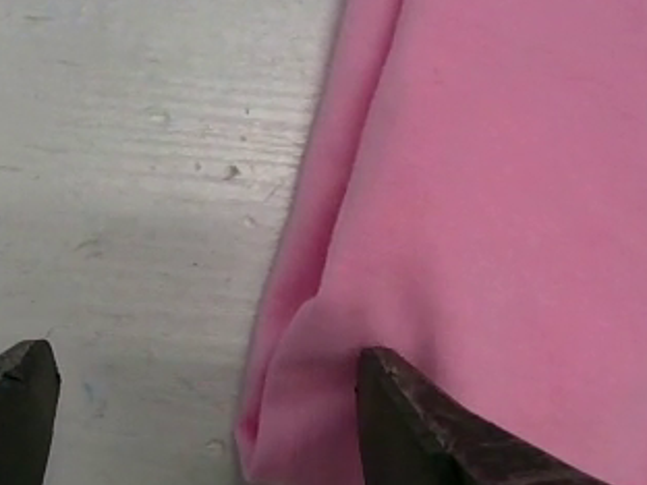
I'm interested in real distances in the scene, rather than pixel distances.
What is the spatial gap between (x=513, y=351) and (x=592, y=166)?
0.136ft

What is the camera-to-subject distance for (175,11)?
0.161m

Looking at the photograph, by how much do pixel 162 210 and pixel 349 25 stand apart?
0.053m

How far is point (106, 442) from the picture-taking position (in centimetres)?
15.9

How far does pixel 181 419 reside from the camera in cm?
16.2

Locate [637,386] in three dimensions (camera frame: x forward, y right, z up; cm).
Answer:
(17.8, 6.6, -3.1)

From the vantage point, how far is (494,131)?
0.565 feet

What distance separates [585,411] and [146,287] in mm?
95

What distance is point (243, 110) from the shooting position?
163mm

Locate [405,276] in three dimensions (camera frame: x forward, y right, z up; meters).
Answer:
(0.165, 0.016, -0.007)

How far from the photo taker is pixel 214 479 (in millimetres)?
163

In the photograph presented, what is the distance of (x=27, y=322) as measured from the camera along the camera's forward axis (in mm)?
156

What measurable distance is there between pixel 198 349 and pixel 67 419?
0.030 m

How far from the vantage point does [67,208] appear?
0.157 metres

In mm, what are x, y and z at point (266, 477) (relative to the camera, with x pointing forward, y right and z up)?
(159, -11, -47)

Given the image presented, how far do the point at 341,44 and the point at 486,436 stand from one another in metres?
0.093

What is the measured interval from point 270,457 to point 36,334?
2.07 inches

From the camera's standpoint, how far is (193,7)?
16.1cm
